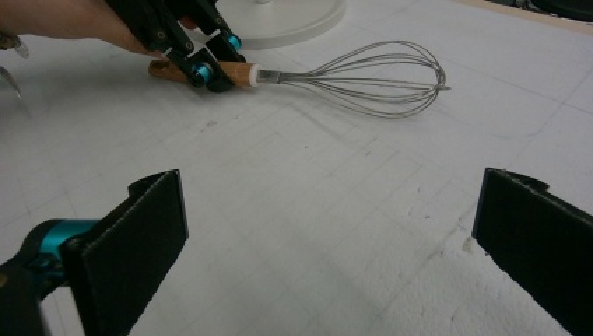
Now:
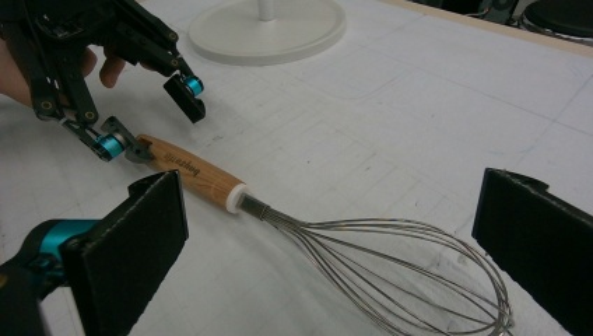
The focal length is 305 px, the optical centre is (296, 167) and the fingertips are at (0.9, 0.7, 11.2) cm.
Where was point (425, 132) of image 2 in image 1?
[428, 115]
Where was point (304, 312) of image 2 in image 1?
[301, 303]
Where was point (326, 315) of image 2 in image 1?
[324, 305]
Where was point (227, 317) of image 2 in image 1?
[220, 307]
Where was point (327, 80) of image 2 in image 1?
[326, 63]
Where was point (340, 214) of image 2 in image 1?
[339, 201]
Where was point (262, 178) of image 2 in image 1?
[258, 164]
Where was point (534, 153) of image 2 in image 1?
[543, 136]
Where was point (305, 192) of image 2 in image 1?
[302, 179]
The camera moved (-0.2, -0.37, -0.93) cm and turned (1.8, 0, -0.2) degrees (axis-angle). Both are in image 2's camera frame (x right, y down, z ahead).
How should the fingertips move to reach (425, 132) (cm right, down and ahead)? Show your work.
Same point in image 1: (428, 115)
Lens distortion: small
Corrected for the turn = (428, 115) rotated by (-1.8, 0, 0.2) degrees = (428, 125)
Shift in y = 125 − 132 = -7 px, too small to triangulate
Depth ≈ 24.5 cm
Right of the camera ≈ 10.5 cm
Down from the camera ≈ -2.9 cm
Offset = (right, down, depth) − fingertips = (10.5, -2.9, 24.5) − (0.9, 0.7, 11.2) = (9.6, -3.6, 13.3) cm
Between the fingers? no
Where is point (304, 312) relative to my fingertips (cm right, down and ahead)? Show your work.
Same point in image 1: (301, 303)
Lens distortion: small
Corrected for the turn = (301, 303) rotated by (-1.8, 0, 0.2) degrees = (301, 315)
Shift in x = 301 − 304 = -3 px, too small to triangulate
Depth ≈ 15.5 cm
Right of the camera = (x − centre x) × depth / focal length = (304 − 296) × 15.5 / 305 = 0.4 cm
Down from the camera = (y − centre y) × depth / focal length = (312 − 167) × 15.5 / 305 = 7.4 cm
Offset = (right, down, depth) − fingertips = (0.4, 7.4, 15.5) − (0.9, 0.7, 11.2) = (-0.5, 6.7, 4.3) cm
Between the fingers? no
